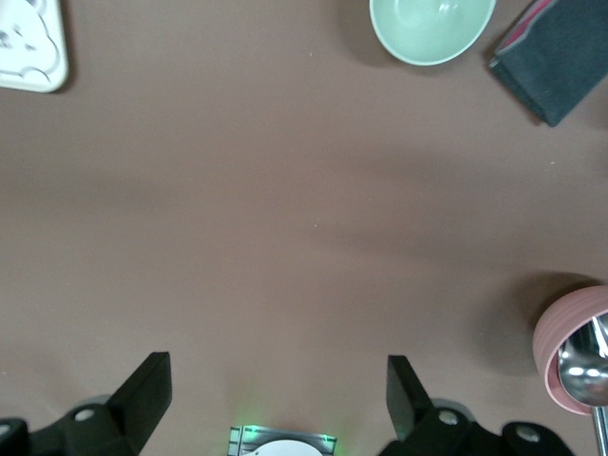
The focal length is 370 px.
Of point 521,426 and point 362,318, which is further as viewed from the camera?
point 362,318

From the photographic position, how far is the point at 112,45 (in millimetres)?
412

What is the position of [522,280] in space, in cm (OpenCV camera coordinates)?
(31.7, 7.5, 53.5)

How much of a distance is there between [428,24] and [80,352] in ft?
2.25

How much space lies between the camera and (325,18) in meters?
0.40

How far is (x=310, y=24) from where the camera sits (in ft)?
1.32

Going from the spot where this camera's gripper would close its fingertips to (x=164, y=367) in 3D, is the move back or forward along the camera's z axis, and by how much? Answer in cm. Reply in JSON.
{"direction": "back", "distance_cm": 1.9}

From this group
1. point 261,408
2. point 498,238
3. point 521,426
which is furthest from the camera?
point 261,408

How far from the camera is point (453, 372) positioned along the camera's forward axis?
0.61 meters

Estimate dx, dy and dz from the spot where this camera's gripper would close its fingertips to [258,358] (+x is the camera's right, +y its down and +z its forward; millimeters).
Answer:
(-67, 151, 434)

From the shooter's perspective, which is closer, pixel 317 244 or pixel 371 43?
pixel 371 43

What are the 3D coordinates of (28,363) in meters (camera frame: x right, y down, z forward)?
(-0.460, 0.222, 0.604)

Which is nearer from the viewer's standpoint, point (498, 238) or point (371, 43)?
point (371, 43)

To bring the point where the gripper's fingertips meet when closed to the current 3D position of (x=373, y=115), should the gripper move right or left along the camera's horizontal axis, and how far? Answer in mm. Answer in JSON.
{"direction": "right", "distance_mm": 92}

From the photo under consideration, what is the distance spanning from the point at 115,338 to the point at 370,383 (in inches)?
16.69

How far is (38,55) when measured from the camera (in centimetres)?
41.4

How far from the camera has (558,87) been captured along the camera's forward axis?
40.9 centimetres

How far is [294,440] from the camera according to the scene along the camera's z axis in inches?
26.41

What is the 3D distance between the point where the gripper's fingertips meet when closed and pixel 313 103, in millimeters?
345

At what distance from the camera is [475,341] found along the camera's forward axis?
58.1 cm

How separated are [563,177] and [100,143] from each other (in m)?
0.59

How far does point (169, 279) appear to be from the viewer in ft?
1.76

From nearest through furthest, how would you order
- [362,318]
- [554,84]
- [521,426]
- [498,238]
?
1. [521,426]
2. [554,84]
3. [498,238]
4. [362,318]

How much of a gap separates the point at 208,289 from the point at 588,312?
1.657 feet

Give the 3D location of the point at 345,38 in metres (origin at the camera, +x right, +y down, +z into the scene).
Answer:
(0.043, -0.213, 0.408)

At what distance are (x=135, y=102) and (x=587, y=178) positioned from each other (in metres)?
0.58

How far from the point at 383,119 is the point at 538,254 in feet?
0.98
